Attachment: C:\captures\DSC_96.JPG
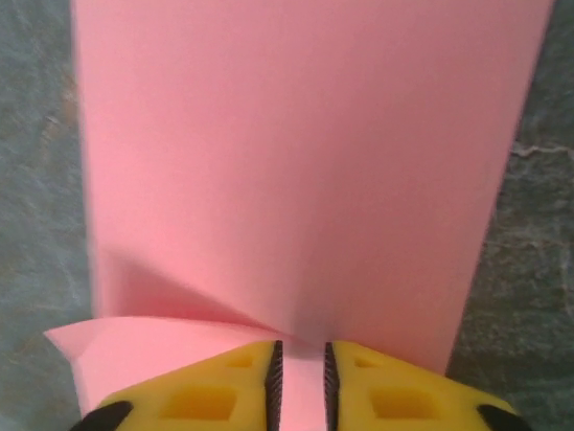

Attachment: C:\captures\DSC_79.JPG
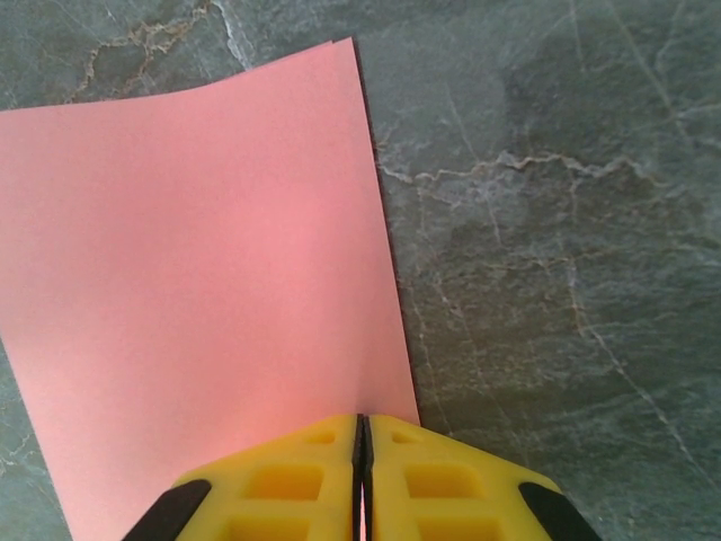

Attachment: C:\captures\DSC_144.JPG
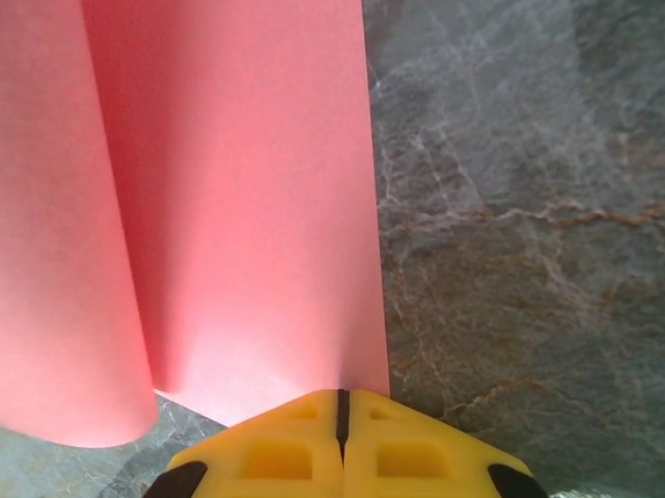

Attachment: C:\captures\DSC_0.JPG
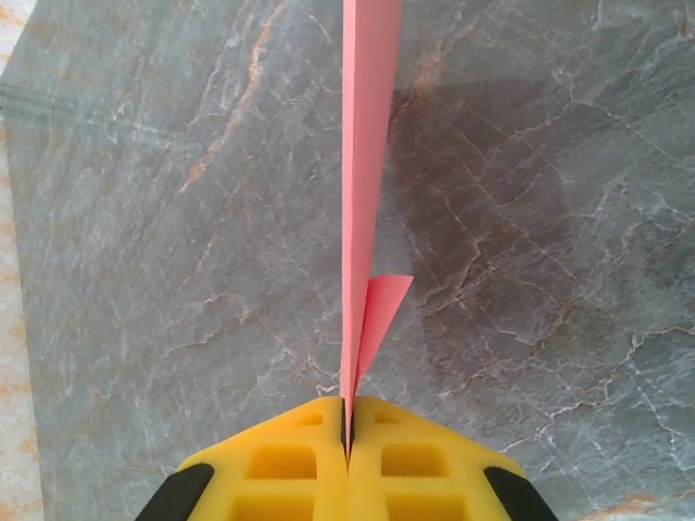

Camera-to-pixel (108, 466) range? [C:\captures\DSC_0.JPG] Roughly 0.363 metres from the viewpoint.
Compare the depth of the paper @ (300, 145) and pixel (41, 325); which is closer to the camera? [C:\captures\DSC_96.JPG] Going with the paper @ (300, 145).
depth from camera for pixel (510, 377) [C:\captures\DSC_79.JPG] Roughly 0.076 metres.
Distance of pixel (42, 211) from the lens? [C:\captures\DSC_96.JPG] About 0.140 metres from the camera.
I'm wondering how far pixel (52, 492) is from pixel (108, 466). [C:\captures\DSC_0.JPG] Around 0.145 metres.
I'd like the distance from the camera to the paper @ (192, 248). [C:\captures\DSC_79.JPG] About 0.095 metres from the camera.
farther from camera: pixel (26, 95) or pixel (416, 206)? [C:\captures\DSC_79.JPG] Pixel (26, 95), it's more distant.
